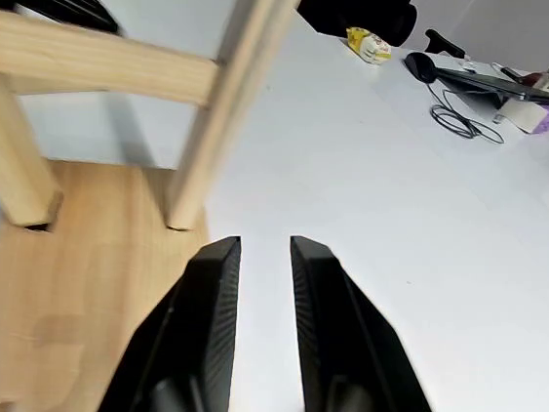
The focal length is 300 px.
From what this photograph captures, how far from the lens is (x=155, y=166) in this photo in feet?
0.922

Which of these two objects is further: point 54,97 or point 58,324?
point 54,97

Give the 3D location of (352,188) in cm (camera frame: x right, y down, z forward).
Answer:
(9.5, -2.0, 36.4)

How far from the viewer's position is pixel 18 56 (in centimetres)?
12.3

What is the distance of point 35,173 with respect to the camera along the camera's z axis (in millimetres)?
178

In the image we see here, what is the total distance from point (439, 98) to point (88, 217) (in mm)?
724

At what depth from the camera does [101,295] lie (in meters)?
0.177

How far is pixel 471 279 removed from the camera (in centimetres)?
33.0

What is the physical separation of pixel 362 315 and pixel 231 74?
13.2 cm

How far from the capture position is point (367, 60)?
66.3 cm

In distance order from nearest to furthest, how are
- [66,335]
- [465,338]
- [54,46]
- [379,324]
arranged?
[379,324] → [54,46] → [66,335] → [465,338]

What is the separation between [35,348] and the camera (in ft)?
0.502

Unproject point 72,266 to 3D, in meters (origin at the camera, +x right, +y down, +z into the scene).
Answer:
(-0.126, 0.038, 0.183)

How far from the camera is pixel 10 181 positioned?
0.162 m

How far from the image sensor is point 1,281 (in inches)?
6.61

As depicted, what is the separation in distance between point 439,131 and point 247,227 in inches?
18.50

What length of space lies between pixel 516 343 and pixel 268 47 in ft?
1.172

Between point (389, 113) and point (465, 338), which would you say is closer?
point (465, 338)

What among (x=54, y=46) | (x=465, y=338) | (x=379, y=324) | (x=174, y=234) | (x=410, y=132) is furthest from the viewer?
(x=410, y=132)

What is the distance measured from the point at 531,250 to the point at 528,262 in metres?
0.035

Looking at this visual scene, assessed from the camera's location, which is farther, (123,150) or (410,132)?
(410,132)

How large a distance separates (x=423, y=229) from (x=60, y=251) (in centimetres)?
36.1

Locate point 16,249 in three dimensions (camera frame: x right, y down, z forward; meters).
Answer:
(-0.160, 0.027, 0.181)
